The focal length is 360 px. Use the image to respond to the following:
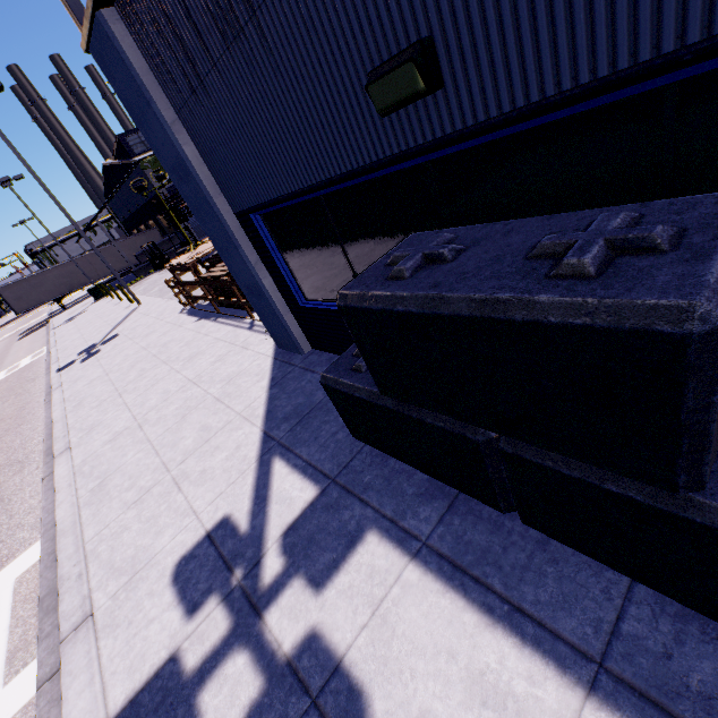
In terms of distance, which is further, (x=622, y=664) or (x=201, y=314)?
(x=201, y=314)

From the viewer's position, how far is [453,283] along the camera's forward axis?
1895mm

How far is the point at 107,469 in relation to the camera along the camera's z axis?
20.0 feet

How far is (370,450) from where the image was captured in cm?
399

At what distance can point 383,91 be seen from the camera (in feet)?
7.88

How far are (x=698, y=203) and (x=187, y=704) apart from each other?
438 cm

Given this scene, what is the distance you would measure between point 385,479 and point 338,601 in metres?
1.12

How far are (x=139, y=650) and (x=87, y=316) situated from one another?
2717 centimetres

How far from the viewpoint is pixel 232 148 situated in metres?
4.33

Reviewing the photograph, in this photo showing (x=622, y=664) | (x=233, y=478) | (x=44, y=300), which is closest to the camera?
(x=622, y=664)

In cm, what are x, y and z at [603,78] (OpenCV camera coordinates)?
(121, -139, 180)

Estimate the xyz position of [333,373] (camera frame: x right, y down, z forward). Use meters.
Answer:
(-0.26, 0.14, 3.66)

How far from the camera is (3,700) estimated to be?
3652mm

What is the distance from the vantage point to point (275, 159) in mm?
3906

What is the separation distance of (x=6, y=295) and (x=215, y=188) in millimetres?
41779

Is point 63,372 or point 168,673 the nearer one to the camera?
point 168,673

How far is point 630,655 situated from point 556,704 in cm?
49

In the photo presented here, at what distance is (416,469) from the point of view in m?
3.54

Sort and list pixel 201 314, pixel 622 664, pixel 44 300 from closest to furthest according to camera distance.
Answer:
pixel 622 664
pixel 201 314
pixel 44 300

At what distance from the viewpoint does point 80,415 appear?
8.85 m

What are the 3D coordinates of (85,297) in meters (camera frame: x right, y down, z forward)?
(-29.26, -6.58, 38.76)

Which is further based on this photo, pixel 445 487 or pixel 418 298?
pixel 445 487

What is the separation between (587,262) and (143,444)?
6969mm
